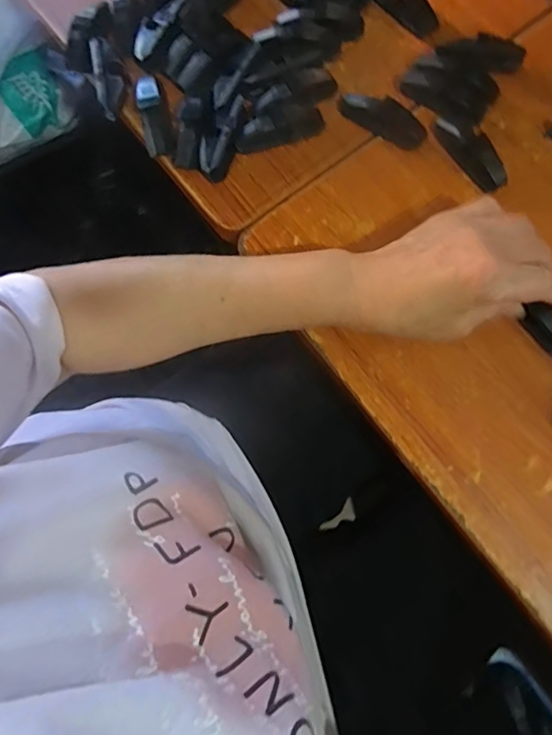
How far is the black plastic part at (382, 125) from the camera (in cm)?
40.2
